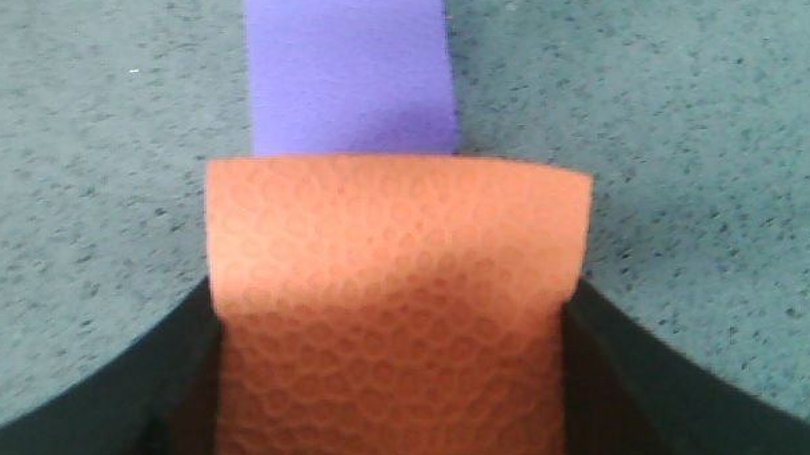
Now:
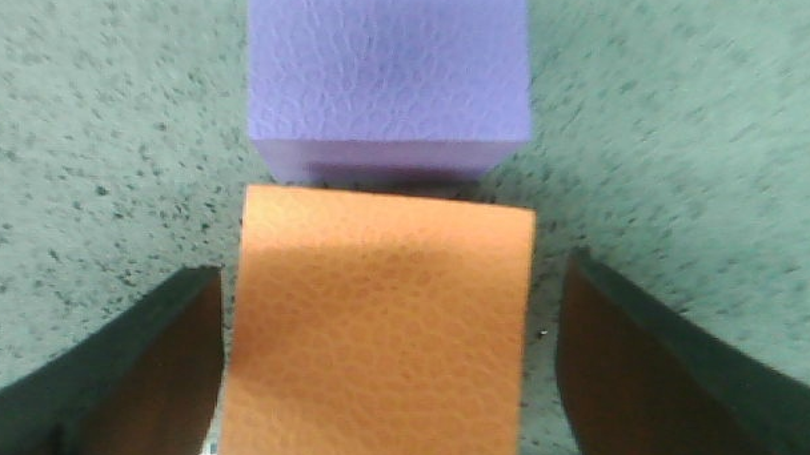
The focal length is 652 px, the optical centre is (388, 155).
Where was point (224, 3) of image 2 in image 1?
[243, 55]
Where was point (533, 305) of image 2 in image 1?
hidden
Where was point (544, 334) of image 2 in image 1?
hidden
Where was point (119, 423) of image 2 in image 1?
on the gripper
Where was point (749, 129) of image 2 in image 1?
[666, 105]
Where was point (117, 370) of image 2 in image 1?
on the gripper
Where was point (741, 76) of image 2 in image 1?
[656, 63]
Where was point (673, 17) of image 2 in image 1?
[596, 23]
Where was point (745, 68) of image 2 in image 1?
[659, 56]
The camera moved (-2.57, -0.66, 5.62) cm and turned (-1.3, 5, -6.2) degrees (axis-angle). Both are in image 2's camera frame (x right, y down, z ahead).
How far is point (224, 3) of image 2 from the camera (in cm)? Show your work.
Match in image 1: (243, 55)
Lens distortion: small
Corrected for the turn = (243, 55) rotated by (1.3, -5, 6.2) degrees = (194, 19)
Shift in x = 194 - 224 = -30 px
Pixels from centre = 194 - 388 = -194 px
Depth = (focal length * move right - pixels from centre * move ahead) / shift = (652 * (-2.57) - (-194) * 5.62) / (-30) = (-1675.64 - (-1090.28)) / (-30) = -585.36 / (-30) = 19.5 cm
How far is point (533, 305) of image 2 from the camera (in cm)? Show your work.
Match in image 1: hidden, so can't triangulate
Depth by eye: about 19.3 cm
